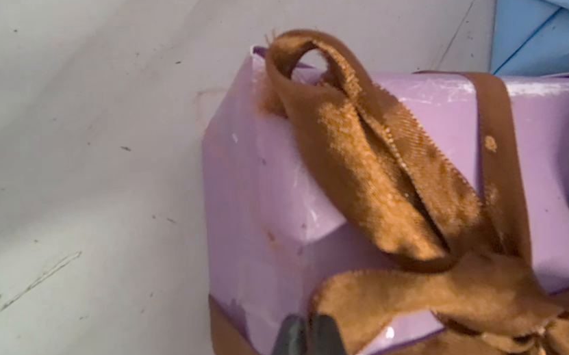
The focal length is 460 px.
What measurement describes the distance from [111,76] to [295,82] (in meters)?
0.088

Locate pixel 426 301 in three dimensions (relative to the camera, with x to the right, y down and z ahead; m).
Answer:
(0.033, 0.026, 0.112)

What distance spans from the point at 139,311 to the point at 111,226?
28 millimetres

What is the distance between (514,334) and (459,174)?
40mm

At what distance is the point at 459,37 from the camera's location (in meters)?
0.229

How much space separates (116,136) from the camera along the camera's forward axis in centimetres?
16.4

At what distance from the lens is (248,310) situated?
0.135 metres

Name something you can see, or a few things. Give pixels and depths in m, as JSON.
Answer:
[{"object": "brown ribbon bow", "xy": [437, 258], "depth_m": 0.114}]

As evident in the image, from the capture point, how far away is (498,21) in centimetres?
23.1

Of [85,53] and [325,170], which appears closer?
[325,170]

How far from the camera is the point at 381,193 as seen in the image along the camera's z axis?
105 millimetres

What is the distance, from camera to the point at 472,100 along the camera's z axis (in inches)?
5.04

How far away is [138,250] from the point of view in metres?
0.168

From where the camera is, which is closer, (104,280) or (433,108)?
(433,108)

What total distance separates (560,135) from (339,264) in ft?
0.296

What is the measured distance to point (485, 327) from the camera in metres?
0.120

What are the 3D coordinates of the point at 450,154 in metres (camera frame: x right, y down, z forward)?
(0.045, -0.006, 0.123)

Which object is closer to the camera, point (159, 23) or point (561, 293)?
point (561, 293)
